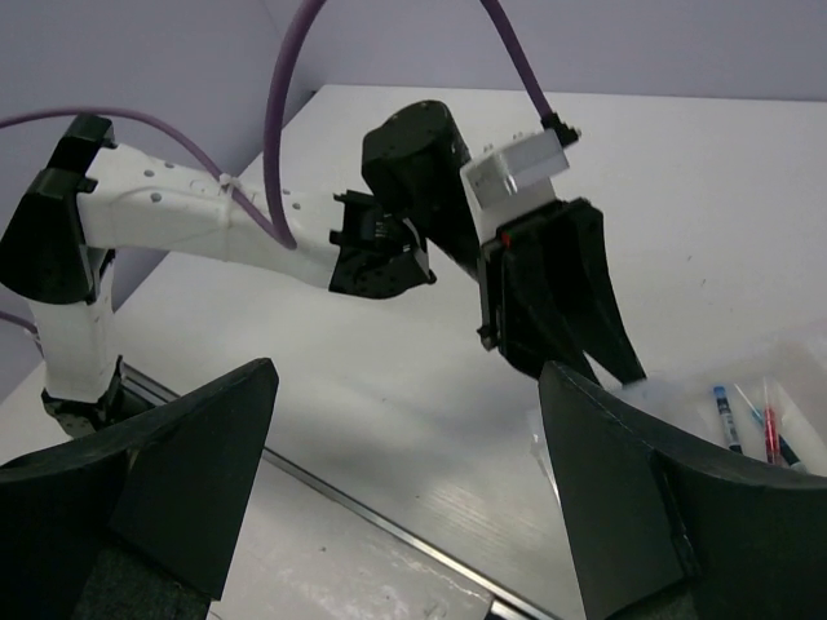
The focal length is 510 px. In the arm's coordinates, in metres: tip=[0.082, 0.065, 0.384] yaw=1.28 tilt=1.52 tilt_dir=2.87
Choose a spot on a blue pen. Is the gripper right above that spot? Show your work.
Blue pen: at (721, 401)
Going straight down, the gripper lands at: (558, 580)
Gap right in the picture ≈ 0.170 m
Gap up in the picture ≈ 0.141 m
Picture right, in the arm's axes = (cos(yaw), sin(yaw)) = (cos(1.28), sin(1.28)) = (0.287, 0.958)
Picture up, in the arm's axes = (-sin(yaw), cos(yaw)) = (-0.958, 0.287)
Move = gap right × picture right + gap up × picture up = 0.170 × (0.287, 0.958) + 0.141 × (-0.958, 0.287) = (-0.086, 0.203) m
Target = tip + move = (0.082, 0.065) + (-0.086, 0.203) = (-0.004, 0.268) m
Distance to move = √((-0.086)² + 0.203²) = 0.220 m
Lined up (within 0.02 m)? 0.220 ≥ 0.02, so no
